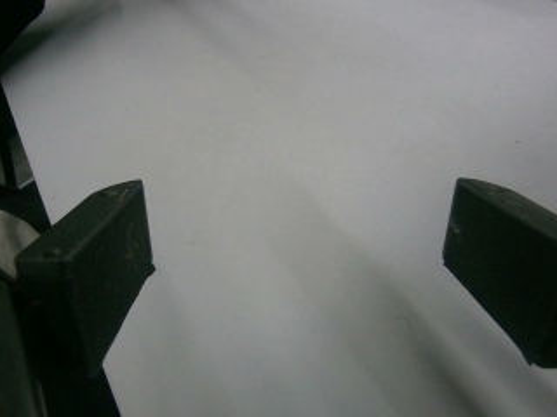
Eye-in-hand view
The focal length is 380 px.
What is the depth value of point (154, 350) in mm? Answer in a sentence.
=> It's 150 mm away.
Tell me if point (187, 37) is nearer to the camera than 500 mm.
=> Yep.
Point (465, 115) — depth in mm? Tell me briefly.
=> Roughly 166 mm from the viewpoint.
